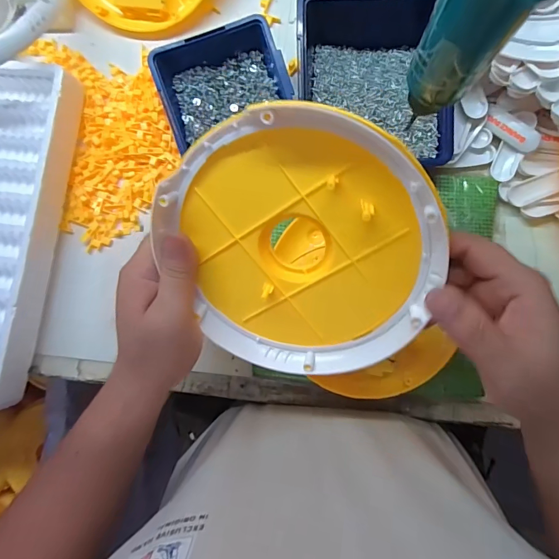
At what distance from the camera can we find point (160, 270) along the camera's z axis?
0.259 m

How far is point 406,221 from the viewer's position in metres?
0.228

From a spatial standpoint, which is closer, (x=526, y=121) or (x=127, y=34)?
(x=526, y=121)

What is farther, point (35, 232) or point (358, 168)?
point (35, 232)

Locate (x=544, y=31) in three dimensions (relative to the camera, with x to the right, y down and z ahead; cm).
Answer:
(24.1, -22.6, 31.4)

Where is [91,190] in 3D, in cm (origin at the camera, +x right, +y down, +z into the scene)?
(-20.0, -9.6, 41.1)

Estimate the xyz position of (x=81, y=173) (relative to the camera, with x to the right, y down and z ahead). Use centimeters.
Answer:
(-21.6, -11.8, 42.0)

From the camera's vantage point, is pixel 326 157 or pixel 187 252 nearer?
pixel 326 157

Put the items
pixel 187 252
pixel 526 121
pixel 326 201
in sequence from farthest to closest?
1. pixel 526 121
2. pixel 187 252
3. pixel 326 201

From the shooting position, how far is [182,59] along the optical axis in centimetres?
37.1

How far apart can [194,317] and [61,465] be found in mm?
160

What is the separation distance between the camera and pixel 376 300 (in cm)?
26.8

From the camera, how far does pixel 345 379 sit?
1.182 feet

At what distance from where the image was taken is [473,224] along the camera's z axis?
37.0 cm

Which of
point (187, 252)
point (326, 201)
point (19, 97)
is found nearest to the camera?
point (326, 201)

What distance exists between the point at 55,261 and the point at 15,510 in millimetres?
218

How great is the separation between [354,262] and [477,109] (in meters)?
0.245

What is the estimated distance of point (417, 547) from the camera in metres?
0.238

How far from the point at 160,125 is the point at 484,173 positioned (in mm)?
345

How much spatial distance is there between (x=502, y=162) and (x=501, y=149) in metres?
0.015

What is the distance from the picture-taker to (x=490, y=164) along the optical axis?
37.6 cm

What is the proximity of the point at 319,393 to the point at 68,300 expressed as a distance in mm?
281

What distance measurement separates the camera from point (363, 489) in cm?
28.5
